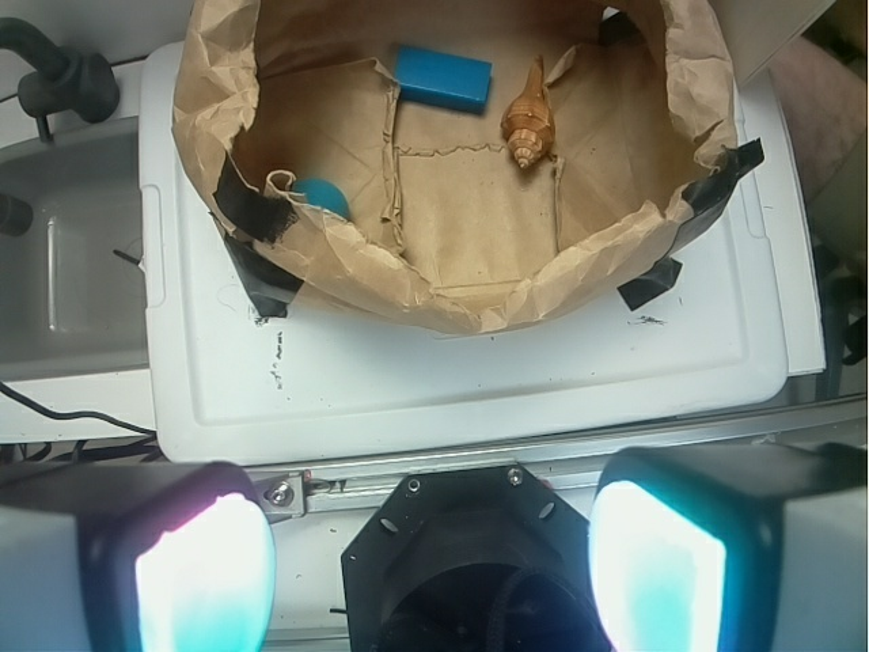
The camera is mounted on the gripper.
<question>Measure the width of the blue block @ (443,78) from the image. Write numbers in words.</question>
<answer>Three centimetres</answer>
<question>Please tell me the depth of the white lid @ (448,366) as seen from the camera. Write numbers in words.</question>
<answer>Twenty-nine centimetres</answer>
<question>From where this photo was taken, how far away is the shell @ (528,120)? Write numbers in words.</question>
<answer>Twenty-seven centimetres</answer>
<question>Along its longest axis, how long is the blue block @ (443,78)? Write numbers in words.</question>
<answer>Six centimetres</answer>
